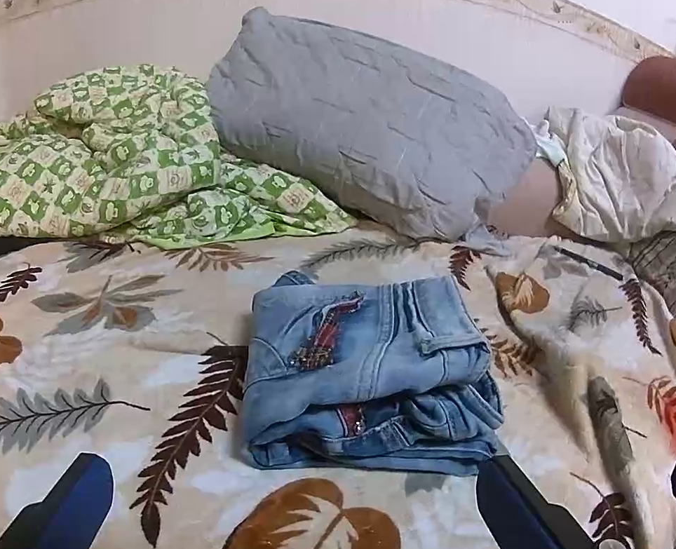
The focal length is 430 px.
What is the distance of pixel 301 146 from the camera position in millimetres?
678

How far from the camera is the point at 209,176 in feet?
2.068

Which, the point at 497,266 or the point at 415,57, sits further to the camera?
the point at 415,57

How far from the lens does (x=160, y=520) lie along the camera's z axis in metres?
0.233

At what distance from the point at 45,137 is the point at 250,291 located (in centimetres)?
48.0

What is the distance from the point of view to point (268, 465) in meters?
0.287

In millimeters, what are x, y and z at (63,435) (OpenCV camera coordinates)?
(-217, 123, 273)

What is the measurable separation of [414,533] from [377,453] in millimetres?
65

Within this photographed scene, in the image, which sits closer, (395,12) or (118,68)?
(118,68)

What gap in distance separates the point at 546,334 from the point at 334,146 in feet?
1.391

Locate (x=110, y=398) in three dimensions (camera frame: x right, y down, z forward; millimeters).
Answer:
(-192, 102, 318)

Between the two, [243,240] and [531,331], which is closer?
[531,331]

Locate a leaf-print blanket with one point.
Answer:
(136, 530)

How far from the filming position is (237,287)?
518 mm

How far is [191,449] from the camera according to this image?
292mm

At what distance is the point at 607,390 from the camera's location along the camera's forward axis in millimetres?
352

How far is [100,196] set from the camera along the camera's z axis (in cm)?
55.6

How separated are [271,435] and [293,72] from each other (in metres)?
0.653
